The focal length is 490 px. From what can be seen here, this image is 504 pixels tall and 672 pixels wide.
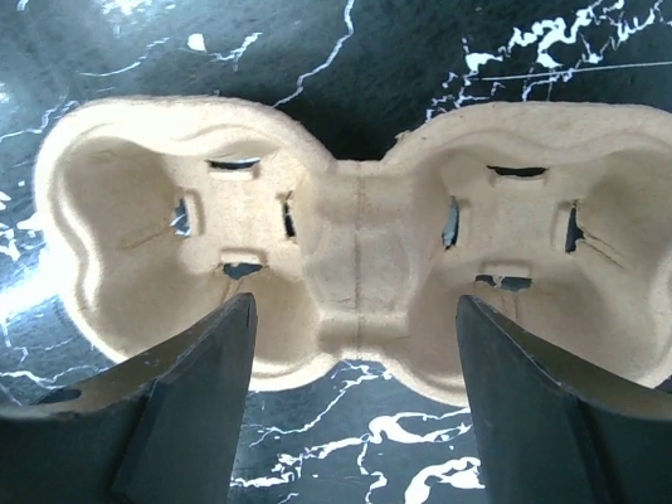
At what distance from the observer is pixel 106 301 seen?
18.1cm

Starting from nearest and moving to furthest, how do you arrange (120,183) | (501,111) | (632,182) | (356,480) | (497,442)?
(497,442) < (501,111) < (632,182) < (120,183) < (356,480)

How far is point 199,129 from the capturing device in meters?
0.14

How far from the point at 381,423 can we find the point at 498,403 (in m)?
0.15

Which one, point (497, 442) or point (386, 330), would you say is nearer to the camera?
point (497, 442)

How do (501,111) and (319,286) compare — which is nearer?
(501,111)

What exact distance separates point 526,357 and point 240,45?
14.0 cm

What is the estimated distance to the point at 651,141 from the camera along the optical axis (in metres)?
0.13

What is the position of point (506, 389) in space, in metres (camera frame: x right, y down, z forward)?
(0.034, 0.027, 0.097)

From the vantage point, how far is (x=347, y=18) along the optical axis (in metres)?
0.16

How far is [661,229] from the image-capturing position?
148mm

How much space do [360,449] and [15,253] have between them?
186 mm

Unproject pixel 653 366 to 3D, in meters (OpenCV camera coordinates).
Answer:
(0.105, 0.038, 0.157)

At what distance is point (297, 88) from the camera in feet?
0.58

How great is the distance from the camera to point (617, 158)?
0.15 meters

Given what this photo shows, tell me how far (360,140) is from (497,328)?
0.315 feet

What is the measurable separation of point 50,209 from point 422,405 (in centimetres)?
17.2

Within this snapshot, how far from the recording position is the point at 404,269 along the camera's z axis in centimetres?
15.6

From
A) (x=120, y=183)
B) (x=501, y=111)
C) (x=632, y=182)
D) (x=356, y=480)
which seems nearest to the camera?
(x=501, y=111)

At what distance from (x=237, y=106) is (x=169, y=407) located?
86mm

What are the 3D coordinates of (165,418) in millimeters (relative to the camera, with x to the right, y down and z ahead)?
(-27, 27, 81)

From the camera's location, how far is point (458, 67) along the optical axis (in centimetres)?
16.4

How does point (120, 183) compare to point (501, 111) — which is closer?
point (501, 111)
